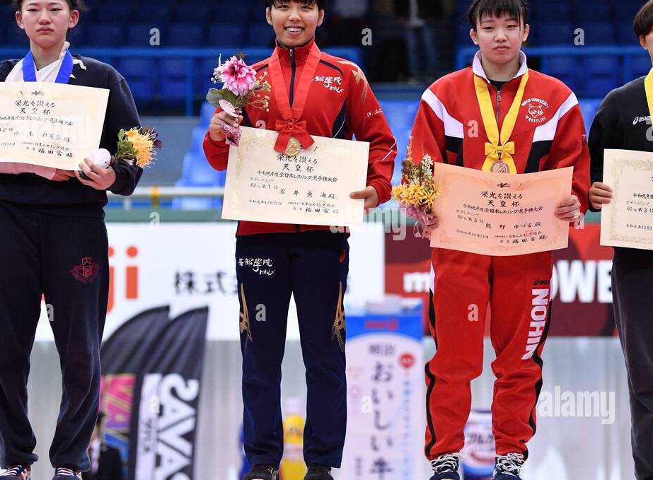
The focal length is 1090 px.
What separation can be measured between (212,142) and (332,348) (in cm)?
84

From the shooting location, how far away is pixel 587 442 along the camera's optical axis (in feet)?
21.7

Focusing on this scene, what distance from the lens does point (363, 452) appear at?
6.26 meters

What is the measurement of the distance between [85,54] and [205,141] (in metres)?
5.82

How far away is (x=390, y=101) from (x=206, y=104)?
1.75m

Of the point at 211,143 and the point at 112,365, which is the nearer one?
the point at 211,143

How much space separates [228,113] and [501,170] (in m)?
0.98

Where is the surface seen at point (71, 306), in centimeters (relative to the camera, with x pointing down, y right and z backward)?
(23, -89, -383)

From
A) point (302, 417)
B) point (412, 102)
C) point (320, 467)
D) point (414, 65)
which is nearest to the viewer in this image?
point (320, 467)

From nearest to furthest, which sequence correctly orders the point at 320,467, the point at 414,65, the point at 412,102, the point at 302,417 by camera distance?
the point at 320,467, the point at 302,417, the point at 412,102, the point at 414,65

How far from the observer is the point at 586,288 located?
21.9 feet

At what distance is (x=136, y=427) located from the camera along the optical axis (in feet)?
22.3

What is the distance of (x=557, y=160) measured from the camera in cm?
388

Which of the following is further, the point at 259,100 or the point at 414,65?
the point at 414,65

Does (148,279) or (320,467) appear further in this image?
(148,279)

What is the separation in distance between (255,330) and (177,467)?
3.18 m

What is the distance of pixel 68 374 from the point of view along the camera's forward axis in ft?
12.7

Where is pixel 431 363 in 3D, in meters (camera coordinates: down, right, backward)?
(0.44, 0.37, -3.86)

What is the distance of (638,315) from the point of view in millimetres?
3838

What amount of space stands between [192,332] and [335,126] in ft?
10.2

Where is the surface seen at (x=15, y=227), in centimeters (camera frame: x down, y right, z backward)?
(-4, -108, -381)

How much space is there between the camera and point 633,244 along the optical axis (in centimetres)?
382

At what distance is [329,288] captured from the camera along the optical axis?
385cm
